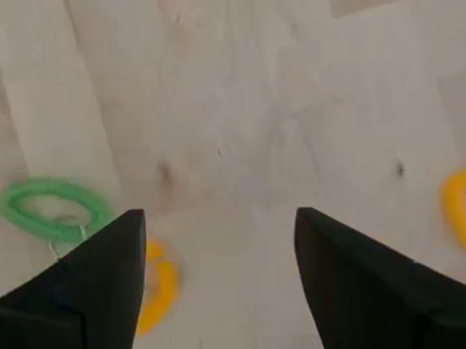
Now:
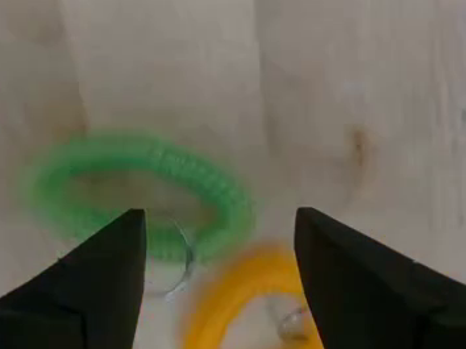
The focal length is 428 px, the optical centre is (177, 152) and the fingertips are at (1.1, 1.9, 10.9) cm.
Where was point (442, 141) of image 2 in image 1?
[211, 167]
